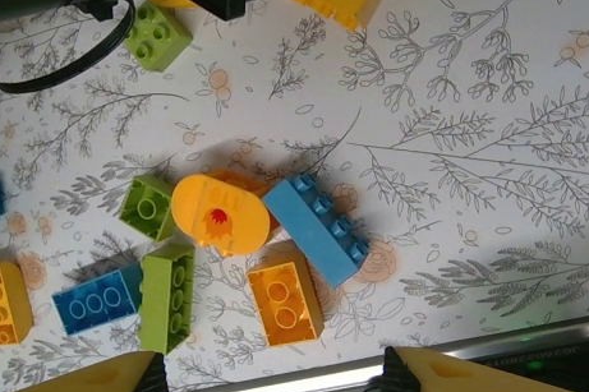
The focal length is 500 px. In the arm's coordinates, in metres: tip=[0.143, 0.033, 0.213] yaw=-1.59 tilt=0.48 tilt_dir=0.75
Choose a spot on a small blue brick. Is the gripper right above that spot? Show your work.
Small blue brick: pixel (109, 296)
Where the gripper would land: (392, 208)
Gap right in the image ~ -0.185 m
Gap up in the image ~ -0.066 m
Image right, in the arm's axes = (cos(yaw), sin(yaw)) = (cos(-1.59), sin(-1.59)) = (-0.019, -1.000)
Image up, in the arm's axes = (-sin(yaw), cos(yaw)) = (1.000, -0.019)
Move = gap right * image right + gap up * image up = -0.185 * (-0.019, -1.000) + (-0.066) * (1.000, -0.019) = (-0.062, 0.186) m
New position = tip + move = (0.143, 0.033) + (-0.062, 0.186) = (0.081, 0.219) m
Length of the move = sqrt((-0.062)**2 + 0.186**2) = 0.196 m
Lined up (within 0.02 m)? 0.196 >= 0.02, so no
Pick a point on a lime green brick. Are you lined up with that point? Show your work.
Lime green brick: pixel (166, 289)
Where the gripper would land: (392, 208)
Gap right in the image ~ -0.132 m
Gap up in the image ~ -0.051 m
Image right, in the arm's axes = (cos(yaw), sin(yaw)) = (cos(-1.59), sin(-1.59)) = (-0.019, -1.000)
Image up, in the arm's axes = (-sin(yaw), cos(yaw)) = (1.000, -0.019)
Move = gap right * image right + gap up * image up = -0.132 * (-0.019, -1.000) + (-0.051) * (1.000, -0.019) = (-0.048, 0.133) m
New position = tip + move = (0.143, 0.033) + (-0.048, 0.133) = (0.095, 0.166) m
Length of the move = sqrt((-0.048)**2 + 0.133**2) = 0.141 m
Lined up (within 0.02 m)? 0.141 >= 0.02, so no
